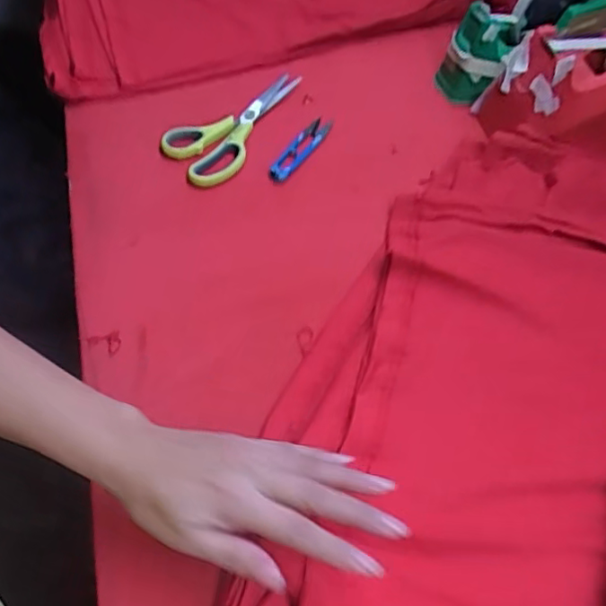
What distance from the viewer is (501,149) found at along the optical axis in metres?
0.62

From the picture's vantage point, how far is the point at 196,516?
30.8cm

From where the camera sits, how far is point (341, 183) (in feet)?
2.04

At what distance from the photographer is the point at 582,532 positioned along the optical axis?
40.9 centimetres

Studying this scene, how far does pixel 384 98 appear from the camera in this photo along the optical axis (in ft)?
2.37

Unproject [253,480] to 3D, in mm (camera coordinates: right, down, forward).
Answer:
(-27, 100, 323)

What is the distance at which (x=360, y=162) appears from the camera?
0.64 m

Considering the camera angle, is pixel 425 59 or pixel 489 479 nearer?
pixel 489 479

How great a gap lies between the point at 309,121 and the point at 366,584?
495 mm

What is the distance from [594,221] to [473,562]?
1.058ft

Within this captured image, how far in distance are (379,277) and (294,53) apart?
33.9 cm

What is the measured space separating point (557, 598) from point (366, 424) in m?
0.16

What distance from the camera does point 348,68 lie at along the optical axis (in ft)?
2.44

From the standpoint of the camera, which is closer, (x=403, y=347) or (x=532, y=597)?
(x=532, y=597)

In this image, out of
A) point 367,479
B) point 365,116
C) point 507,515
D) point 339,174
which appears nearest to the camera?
point 367,479

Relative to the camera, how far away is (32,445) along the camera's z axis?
33.4cm

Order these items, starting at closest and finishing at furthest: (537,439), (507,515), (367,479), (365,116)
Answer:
(367,479)
(507,515)
(537,439)
(365,116)

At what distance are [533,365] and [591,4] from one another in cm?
40.0

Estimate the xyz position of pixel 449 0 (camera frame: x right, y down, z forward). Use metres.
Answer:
(0.141, -0.307, 0.780)

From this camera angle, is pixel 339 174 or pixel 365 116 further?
pixel 365 116

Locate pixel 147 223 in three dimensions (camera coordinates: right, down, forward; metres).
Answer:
(-0.146, -0.069, 0.563)

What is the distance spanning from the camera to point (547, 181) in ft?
1.99

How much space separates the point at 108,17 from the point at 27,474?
762mm
